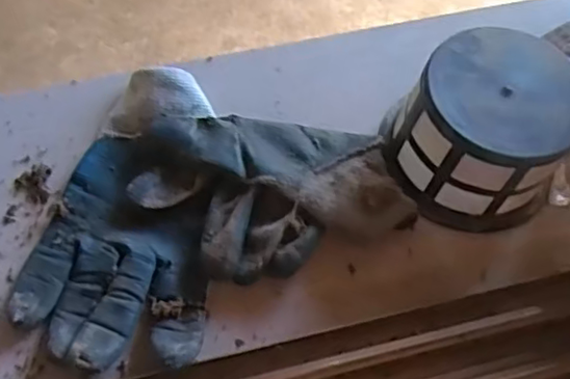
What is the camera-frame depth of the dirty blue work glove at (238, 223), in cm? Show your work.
Edge pixels: (52, 356), (379, 140)
Physical span across the view ~ 22.7 cm
Span in pixels = sqrt((379 - 52)**2 + (356 - 140)**2) = 392 px
Focal length ~ 660 px
Distance = focal length * physical span / span in pixels = 660 * 22.7 / 392 = 38.2 cm
